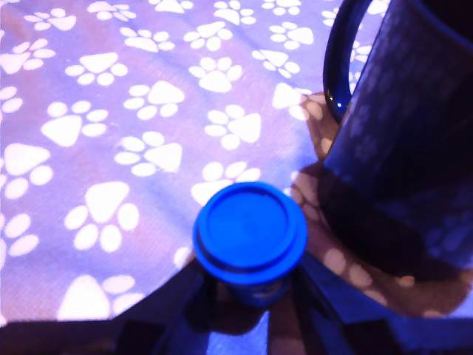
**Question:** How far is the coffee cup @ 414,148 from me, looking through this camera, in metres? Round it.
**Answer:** about 0.10 m

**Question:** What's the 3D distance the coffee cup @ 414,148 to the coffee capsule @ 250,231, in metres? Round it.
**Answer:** about 0.05 m

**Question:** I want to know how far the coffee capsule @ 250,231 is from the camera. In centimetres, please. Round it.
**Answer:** about 10 cm

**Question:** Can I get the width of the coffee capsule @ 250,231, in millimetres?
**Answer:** about 31 mm

